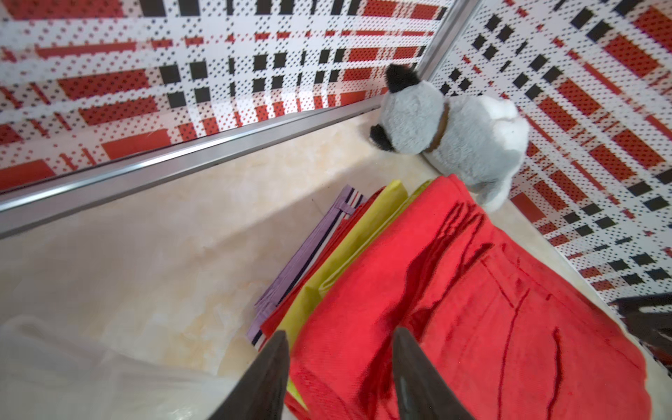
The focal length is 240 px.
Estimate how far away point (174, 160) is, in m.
0.303
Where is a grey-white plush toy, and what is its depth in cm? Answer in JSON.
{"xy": [454, 134], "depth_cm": 36.5}
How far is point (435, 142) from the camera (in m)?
0.389
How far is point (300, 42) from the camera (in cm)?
33.4
